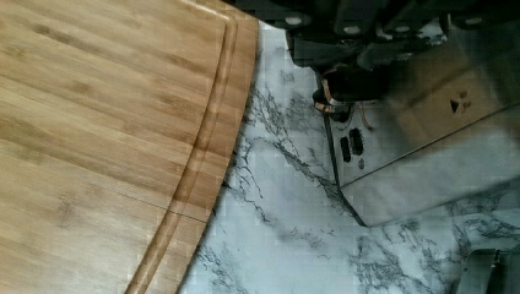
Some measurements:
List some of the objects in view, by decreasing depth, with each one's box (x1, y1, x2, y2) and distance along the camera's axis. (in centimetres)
- wooden cutting board: [0, 0, 258, 294], 24.6 cm
- black plastic part: [340, 137, 352, 163], 24.0 cm
- black plastic part: [350, 127, 364, 156], 22.6 cm

